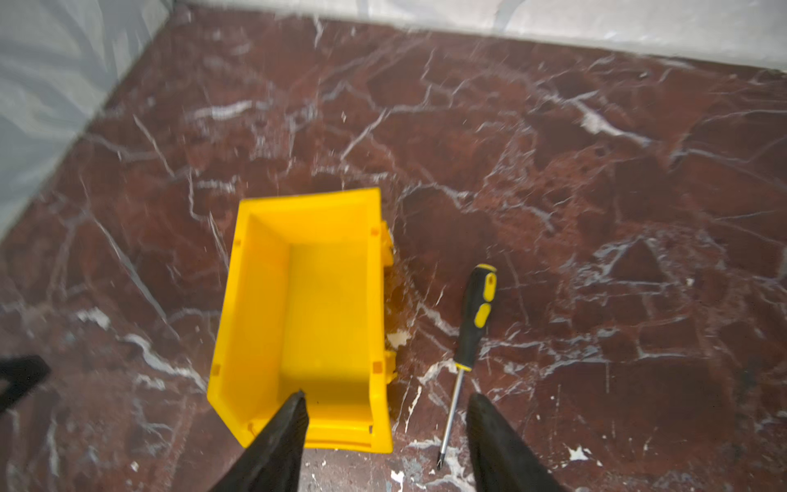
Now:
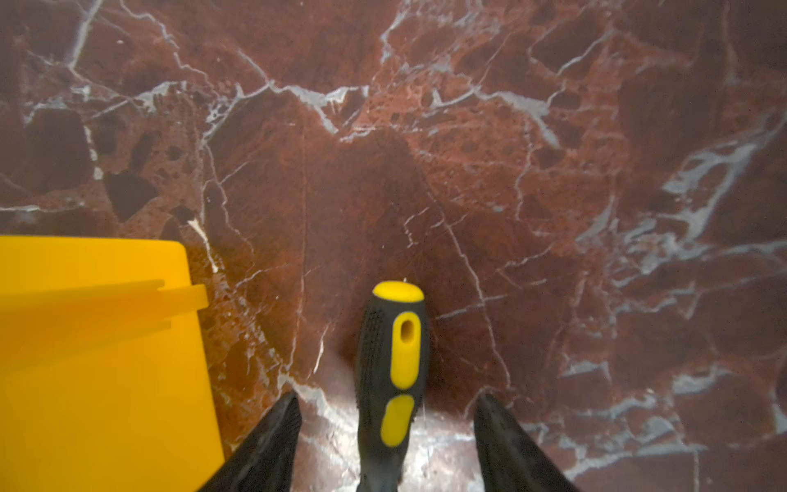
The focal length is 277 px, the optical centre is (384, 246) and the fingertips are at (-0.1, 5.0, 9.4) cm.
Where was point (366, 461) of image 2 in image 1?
[465, 333]
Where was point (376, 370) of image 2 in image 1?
[477, 291]
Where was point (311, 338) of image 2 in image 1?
[437, 289]
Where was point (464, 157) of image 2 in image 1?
[514, 227]
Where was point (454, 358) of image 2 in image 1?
[504, 307]
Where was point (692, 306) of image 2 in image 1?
[605, 301]
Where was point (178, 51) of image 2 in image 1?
[394, 163]
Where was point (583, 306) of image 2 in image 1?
[561, 294]
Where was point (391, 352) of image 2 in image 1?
[484, 286]
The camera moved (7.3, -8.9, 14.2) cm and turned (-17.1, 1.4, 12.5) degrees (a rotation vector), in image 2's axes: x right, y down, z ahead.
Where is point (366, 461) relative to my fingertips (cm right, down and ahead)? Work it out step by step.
Match in image 1: (465, 333)
Lens distortion: small
With the camera's turn undone = (465, 333) rotated by (17.1, -1.4, -12.5) degrees = (462, 230)
Shift in y = 230 - 461 = -231 px
Pixels from centre = 230 - 246 = -16 px
Depth = (focal length * move down - pixels from centre * move ahead) / shift = (277 * (-8.9) - (-16) * 14.2) / (-231) = (-2465.3 - (-227.2)) / (-231) = -2238.1 / (-231) = 9.7 cm
Right of the camera ~ -0.6 cm
Down from the camera ~ 7.0 cm
Offset = (right, down, depth) - fingertips = (-0.6, 7.0, 9.7) - (-0.1, 5.0, 9.4) = (-0.5, 2.0, 0.3) cm
Between the fingers? no
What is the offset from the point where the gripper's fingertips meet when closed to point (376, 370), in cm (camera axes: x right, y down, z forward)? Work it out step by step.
Match in image 1: (477, 291)
Lens distortion: small
With the camera's turn undone = (477, 291) rotated by (17.1, -1.4, -12.5) degrees = (469, 188)
Shift in y = 188 - 370 = -182 px
Pixels from centre = 188 - 246 = -58 px
Depth = (focal length * move down - pixels from centre * move ahead) / shift = (277 * (-8.9) - (-58) * 14.2) / (-182) = (-2465.3 - (-823.6)) / (-182) = -1641.7 / (-182) = 9.0 cm
Right of the camera ~ -0.2 cm
Down from the camera ~ 3.8 cm
Offset = (right, down, depth) - fingertips = (-0.2, 3.8, 9.0) - (-0.1, 5.0, 9.4) = (-0.1, -1.2, -0.4) cm
Between the fingers? maybe
